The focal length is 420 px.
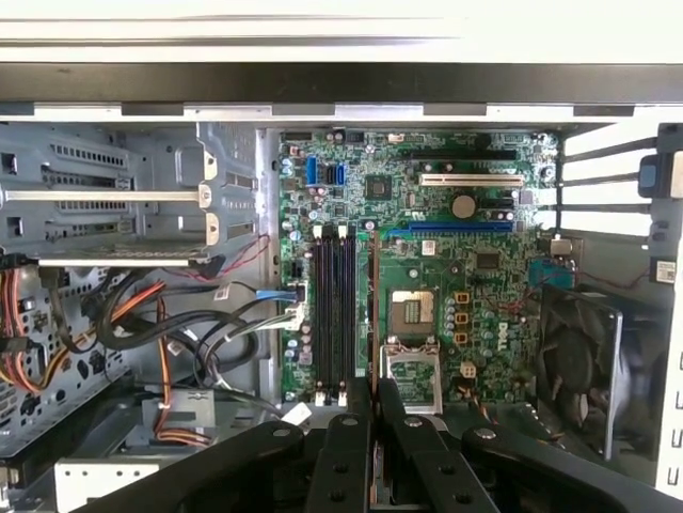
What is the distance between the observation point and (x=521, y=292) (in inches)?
14.94

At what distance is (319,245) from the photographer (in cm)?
36.5

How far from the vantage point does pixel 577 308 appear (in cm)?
28.0

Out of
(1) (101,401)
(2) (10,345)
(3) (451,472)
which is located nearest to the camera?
(3) (451,472)

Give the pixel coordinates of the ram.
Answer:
(374, 309)

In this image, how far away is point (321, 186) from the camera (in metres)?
0.364

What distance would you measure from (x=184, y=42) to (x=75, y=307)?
23.8 cm

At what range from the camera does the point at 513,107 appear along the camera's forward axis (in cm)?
21.1

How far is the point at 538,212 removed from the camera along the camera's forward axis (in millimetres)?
370

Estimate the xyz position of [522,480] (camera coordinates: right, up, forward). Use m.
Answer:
(0.041, -0.050, 0.095)

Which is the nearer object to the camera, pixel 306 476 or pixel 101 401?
pixel 306 476

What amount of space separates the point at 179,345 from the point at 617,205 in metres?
0.366

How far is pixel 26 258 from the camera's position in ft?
0.792

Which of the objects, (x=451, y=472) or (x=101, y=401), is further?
(x=101, y=401)

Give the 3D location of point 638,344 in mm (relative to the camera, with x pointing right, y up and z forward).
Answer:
(173, -49, 243)

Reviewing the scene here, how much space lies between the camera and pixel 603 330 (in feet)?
0.823

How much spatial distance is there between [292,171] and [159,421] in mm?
234

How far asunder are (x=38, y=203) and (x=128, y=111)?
0.327 feet
